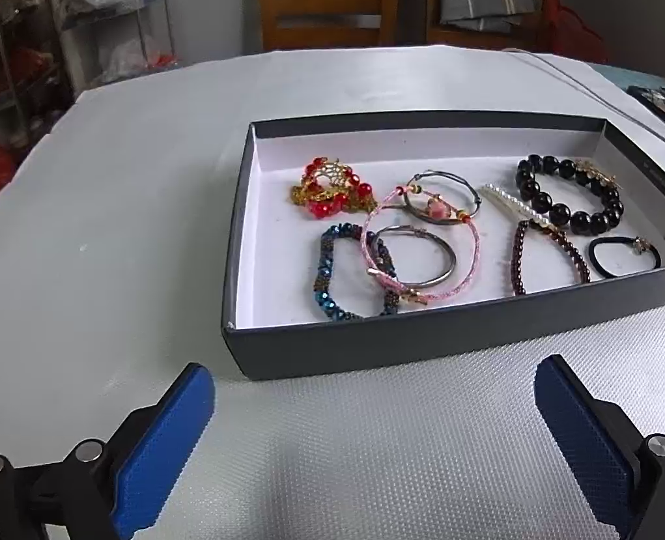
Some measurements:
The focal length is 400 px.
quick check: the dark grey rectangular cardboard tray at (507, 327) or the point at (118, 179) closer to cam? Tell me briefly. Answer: The nearer one is the dark grey rectangular cardboard tray at (507, 327).
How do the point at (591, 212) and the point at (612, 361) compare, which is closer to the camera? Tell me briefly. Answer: The point at (612, 361) is closest.
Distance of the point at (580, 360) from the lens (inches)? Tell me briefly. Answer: 6.6 in, roughly.
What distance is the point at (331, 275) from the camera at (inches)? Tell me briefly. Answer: Roughly 8.4 in.
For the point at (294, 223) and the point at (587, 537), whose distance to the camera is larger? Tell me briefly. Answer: The point at (294, 223) sits farther back.
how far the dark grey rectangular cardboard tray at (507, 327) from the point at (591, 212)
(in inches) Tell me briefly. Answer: I get 5.8 in.
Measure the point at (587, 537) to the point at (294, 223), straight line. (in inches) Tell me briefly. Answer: Estimated: 9.0 in.
